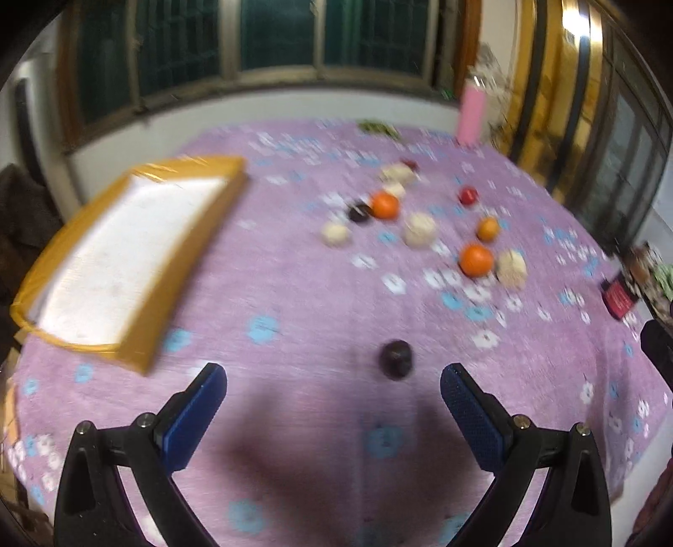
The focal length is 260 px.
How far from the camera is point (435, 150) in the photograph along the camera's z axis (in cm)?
50.3

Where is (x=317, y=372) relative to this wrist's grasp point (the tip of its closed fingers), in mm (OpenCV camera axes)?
(-9, 18, 30)

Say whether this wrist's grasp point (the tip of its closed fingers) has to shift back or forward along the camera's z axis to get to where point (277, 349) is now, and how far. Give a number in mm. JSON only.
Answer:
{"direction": "forward", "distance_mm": 40}

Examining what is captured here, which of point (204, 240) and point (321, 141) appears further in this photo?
point (321, 141)

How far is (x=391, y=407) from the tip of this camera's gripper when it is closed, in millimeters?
55

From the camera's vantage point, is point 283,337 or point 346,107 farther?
point 346,107

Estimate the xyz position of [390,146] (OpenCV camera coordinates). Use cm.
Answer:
(12.3, -30.4, 48.1)

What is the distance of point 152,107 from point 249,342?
1562mm

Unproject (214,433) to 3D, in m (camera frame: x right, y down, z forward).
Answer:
(-0.071, 0.087, 0.127)

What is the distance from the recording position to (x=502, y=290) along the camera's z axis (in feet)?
0.71

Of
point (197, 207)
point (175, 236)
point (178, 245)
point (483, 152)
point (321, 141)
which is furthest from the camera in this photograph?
point (483, 152)

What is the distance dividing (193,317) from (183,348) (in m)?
0.03

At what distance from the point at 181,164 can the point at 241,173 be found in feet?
0.39

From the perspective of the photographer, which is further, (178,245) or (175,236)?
(175,236)

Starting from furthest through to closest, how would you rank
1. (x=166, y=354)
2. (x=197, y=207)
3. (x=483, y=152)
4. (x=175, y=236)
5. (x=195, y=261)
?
(x=483, y=152) > (x=197, y=207) > (x=175, y=236) > (x=195, y=261) > (x=166, y=354)

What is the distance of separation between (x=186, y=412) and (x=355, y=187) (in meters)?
0.33

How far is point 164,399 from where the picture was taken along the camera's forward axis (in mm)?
136

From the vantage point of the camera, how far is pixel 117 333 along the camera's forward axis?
0.16 metres

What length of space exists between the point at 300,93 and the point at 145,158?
3.264ft

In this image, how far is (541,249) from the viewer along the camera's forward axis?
27.1 cm

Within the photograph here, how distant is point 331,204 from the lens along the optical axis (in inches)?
11.68

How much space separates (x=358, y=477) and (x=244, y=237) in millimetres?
232

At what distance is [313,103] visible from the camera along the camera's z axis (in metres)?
1.06

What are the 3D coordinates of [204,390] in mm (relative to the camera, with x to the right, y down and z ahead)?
(-49, 39, 85)

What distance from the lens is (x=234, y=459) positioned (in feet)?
0.39

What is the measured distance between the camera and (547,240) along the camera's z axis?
0.29 metres

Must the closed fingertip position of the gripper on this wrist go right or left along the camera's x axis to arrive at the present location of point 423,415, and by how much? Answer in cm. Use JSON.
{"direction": "right", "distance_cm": 5.7}
